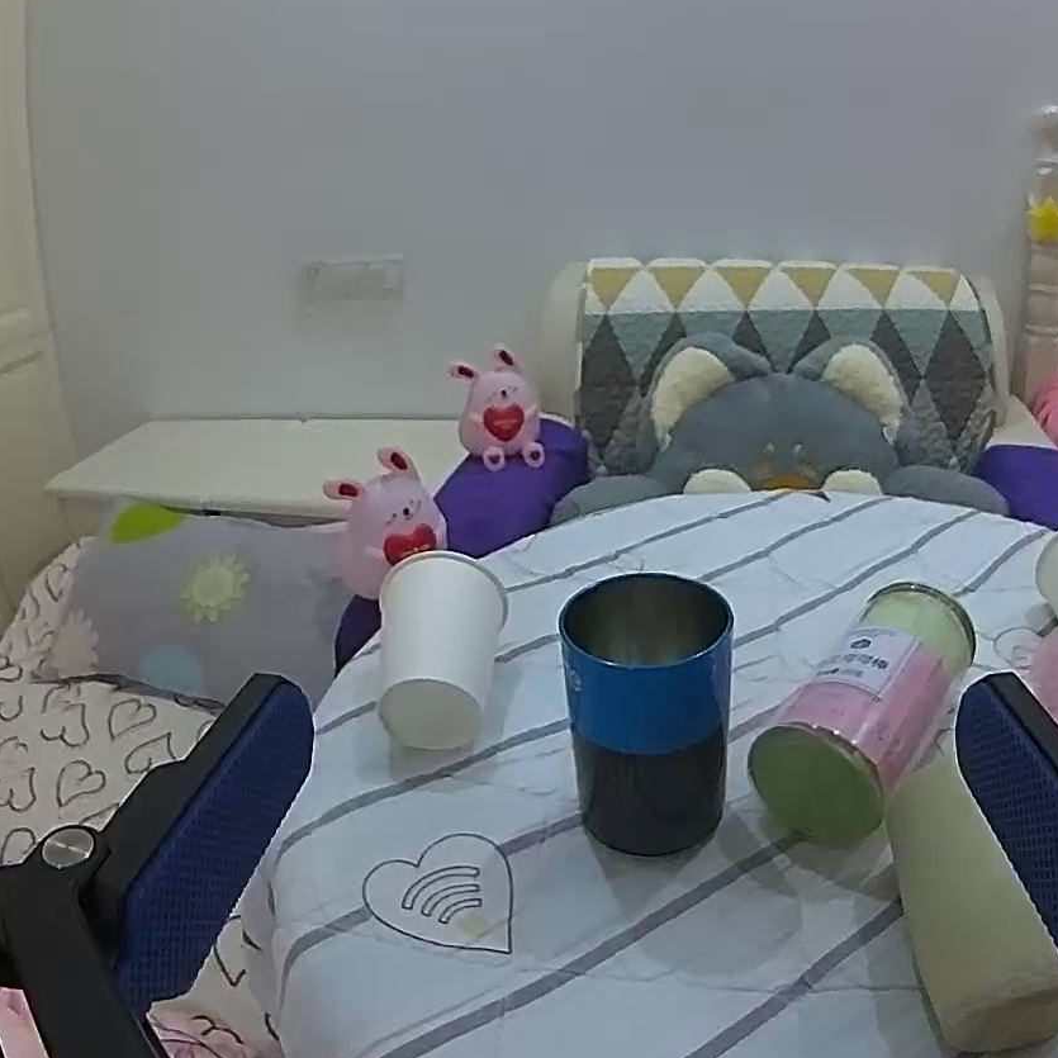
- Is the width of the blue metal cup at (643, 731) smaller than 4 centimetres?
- no
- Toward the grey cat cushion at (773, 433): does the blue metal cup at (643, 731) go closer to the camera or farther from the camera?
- farther
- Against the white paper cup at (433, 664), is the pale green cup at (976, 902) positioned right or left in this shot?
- right
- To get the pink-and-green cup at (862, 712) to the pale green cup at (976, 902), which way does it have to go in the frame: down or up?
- down
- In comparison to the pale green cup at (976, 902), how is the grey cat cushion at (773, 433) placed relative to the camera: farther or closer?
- farther
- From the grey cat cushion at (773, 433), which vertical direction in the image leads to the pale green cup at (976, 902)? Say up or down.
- down
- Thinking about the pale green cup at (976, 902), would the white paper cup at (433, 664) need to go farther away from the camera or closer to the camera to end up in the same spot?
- closer
